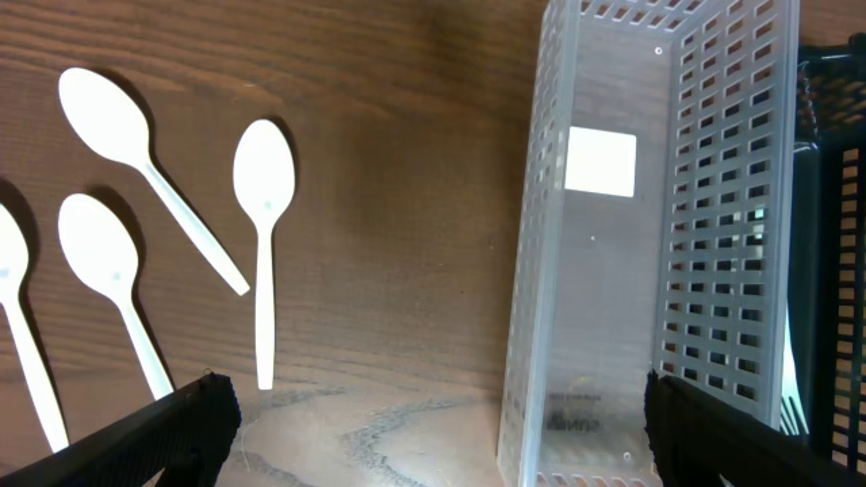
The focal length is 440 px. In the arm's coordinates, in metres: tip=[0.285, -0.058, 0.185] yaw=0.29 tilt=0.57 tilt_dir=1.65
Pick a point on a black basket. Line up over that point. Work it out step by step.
Black basket: at (828, 211)
Spot straight below the gripper: (395, 323)
Gap right in the image ≈ 0.303 m
Gap up in the image ≈ 0.080 m
Image right, in the arm's axes = (cos(yaw), sin(yaw)) = (cos(0.29), sin(0.29)) = (0.958, 0.286)
Image up, in the arm's axes = (-sin(yaw), cos(yaw)) = (-0.286, 0.958)
Move = gap right × image right + gap up × image up = 0.303 × (0.958, 0.286) + 0.080 × (-0.286, 0.958) = (0.267, 0.163) m
New position = tip + move = (0.285, -0.058) + (0.267, 0.163) = (0.552, 0.105) m
Length of the move = √(0.267² + 0.163²) = 0.313 m
Lined up before the move (within 0.02 m)? 0.313 ≥ 0.02, so no
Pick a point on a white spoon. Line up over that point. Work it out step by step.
White spoon: at (263, 156)
Spot straight below the gripper: (395, 323)
Gap right in the image ≈ -0.087 m
Gap up in the image ≈ 0.107 m
Image right, in the arm's axes = (cos(yaw), sin(yaw)) = (cos(0.29), sin(0.29)) = (0.958, 0.286)
Image up, in the arm's axes = (-sin(yaw), cos(yaw)) = (-0.286, 0.958)
Move = gap right × image right + gap up × image up = -0.087 × (0.958, 0.286) + 0.107 × (-0.286, 0.958) = (-0.114, 0.078) m
New position = tip + move = (0.285, -0.058) + (-0.114, 0.078) = (0.171, 0.020) m
Length of the move = √((-0.114)² + 0.078²) = 0.138 m
Lined up before the move (within 0.02 m)? 0.138 ≥ 0.02, so no
